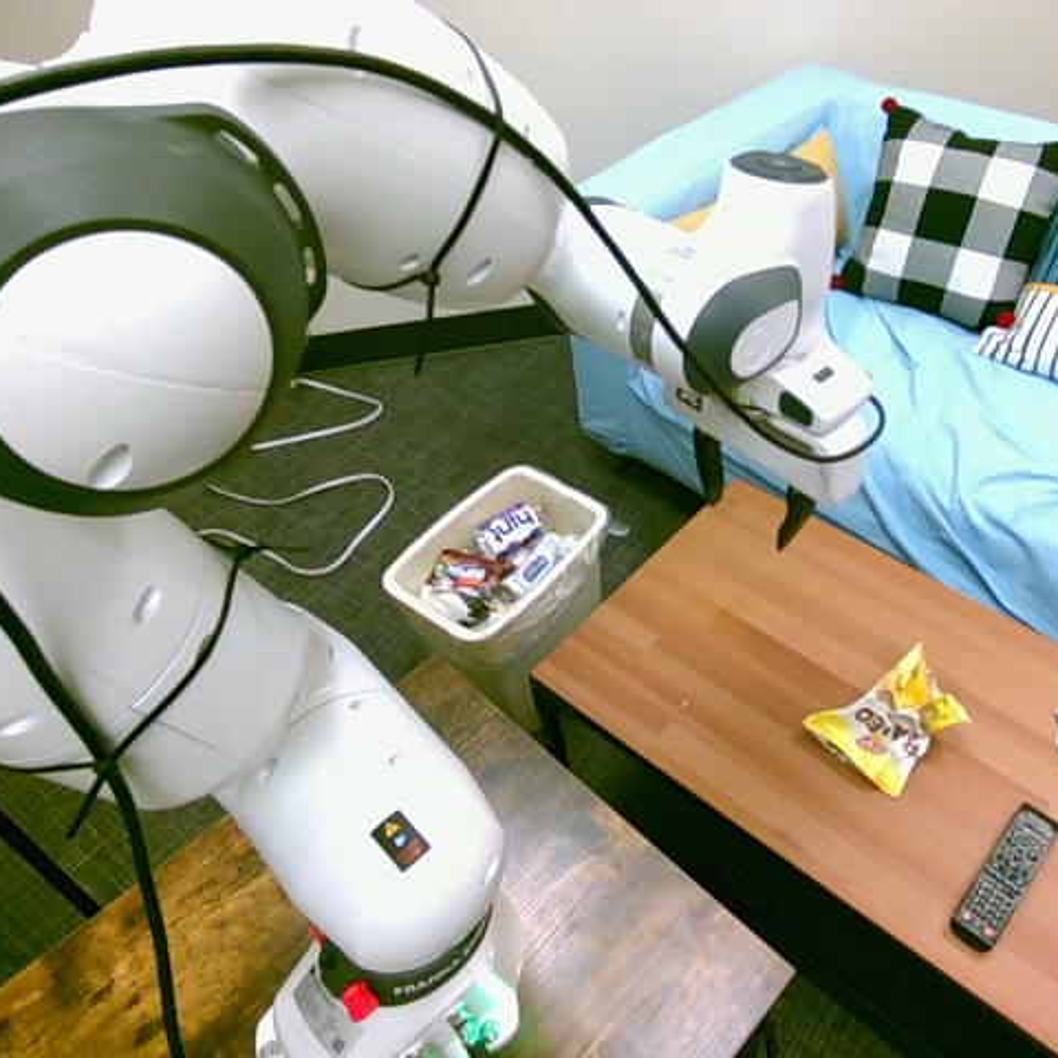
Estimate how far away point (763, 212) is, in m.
0.57
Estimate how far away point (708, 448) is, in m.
0.81
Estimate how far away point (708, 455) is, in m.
0.82
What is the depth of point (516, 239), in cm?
36.7
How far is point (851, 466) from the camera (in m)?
0.69
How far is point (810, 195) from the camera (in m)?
0.57
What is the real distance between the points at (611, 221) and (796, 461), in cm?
24.6
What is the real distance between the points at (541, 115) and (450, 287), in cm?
8.1
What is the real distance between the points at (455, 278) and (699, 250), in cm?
23.4
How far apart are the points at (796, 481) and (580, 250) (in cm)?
27.3
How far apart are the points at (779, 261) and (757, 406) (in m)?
0.15
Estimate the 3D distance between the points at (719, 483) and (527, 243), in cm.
48.7
